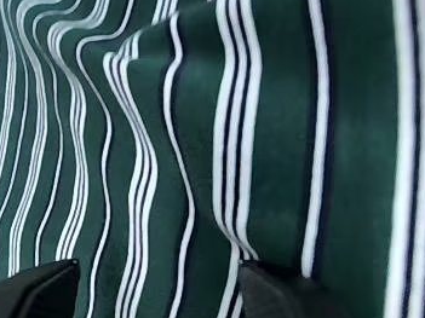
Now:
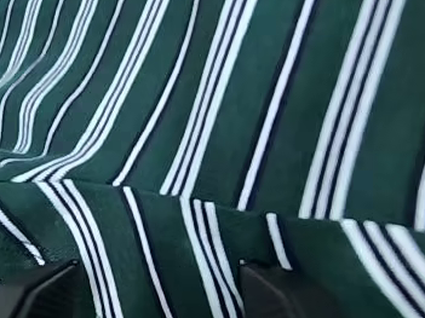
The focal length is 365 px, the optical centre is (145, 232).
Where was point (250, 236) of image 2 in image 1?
moved
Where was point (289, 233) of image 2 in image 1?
moved
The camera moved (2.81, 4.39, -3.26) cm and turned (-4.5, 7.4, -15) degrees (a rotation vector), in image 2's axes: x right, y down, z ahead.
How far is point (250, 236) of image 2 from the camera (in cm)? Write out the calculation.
Match in image 1: it moved, so can't triangulate
Depth by eye ~ 9.4 cm
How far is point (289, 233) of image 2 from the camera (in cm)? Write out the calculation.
Match in image 1: it moved, so can't triangulate
Depth by eye ~ 9.0 cm
